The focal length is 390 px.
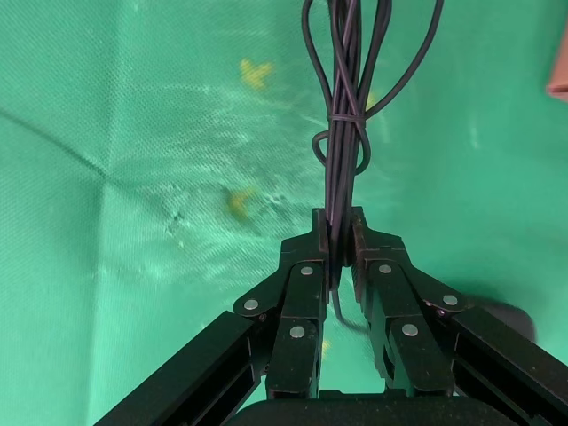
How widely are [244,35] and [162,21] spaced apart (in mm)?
35

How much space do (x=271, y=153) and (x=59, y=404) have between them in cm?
16.8

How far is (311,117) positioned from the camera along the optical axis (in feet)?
0.633

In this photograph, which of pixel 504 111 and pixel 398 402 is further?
pixel 504 111

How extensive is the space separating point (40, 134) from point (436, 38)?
191 millimetres

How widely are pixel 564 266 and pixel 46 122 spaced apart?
1.030 ft

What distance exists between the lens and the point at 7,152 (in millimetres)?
171

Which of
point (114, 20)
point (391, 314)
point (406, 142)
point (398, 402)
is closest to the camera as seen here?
point (398, 402)

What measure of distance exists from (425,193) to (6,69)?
0.667 feet

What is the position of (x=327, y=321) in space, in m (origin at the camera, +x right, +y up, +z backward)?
(0.026, -0.063, -0.223)

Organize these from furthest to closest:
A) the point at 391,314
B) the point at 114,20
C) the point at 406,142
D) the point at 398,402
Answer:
the point at 406,142, the point at 114,20, the point at 391,314, the point at 398,402

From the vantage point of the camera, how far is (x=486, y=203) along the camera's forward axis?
22.5 cm

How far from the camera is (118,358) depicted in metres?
0.205

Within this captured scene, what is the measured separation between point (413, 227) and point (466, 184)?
0.041 meters

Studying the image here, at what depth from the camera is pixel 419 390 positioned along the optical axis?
0.070m

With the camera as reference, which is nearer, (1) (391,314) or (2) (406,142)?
(1) (391,314)

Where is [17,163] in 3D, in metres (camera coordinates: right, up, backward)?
(-0.113, 0.021, -0.173)

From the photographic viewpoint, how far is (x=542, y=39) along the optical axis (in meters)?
0.206

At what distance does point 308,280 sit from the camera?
11.0 cm

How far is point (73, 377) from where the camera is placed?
0.203m

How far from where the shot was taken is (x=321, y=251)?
126 mm

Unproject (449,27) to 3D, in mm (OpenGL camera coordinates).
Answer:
(85, 96, -193)

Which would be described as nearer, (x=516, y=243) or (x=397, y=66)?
(x=397, y=66)
